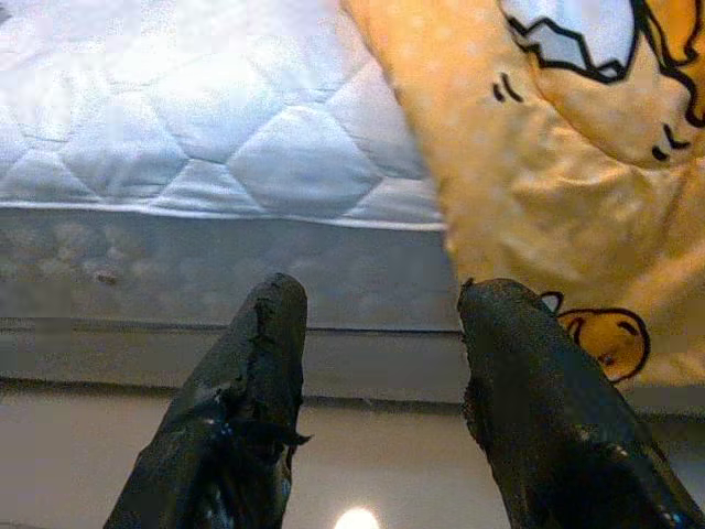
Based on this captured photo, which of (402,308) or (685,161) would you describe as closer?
(685,161)

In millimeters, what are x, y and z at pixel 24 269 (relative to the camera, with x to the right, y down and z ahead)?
(-441, 12, 583)

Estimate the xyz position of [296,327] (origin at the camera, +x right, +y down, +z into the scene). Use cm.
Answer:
(-1.2, 1.3, 8.8)

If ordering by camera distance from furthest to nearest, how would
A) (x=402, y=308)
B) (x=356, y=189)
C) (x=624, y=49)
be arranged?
(x=402, y=308)
(x=356, y=189)
(x=624, y=49)

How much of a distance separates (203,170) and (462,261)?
265mm

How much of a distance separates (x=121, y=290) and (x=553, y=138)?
1.793 ft

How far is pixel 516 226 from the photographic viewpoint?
0.36m

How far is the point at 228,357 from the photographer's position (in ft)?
0.23

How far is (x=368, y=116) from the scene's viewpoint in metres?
0.40

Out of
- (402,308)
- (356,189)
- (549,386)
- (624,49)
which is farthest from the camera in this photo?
(402,308)

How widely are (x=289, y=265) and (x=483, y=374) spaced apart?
1.413ft

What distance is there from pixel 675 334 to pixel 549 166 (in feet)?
0.74

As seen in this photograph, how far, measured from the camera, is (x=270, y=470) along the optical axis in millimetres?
67

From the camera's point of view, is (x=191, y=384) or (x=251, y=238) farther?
(x=251, y=238)

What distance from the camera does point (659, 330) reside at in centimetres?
42.3

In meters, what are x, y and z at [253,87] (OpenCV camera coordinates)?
(-0.099, -0.166, 0.426)

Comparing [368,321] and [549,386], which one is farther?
[368,321]

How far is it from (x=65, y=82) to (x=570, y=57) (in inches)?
20.03

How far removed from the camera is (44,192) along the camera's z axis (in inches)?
18.95

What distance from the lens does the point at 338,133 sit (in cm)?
40.6

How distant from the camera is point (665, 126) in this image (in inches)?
12.84

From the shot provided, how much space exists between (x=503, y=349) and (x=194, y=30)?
54.8 cm

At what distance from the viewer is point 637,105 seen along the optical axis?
32.6 centimetres
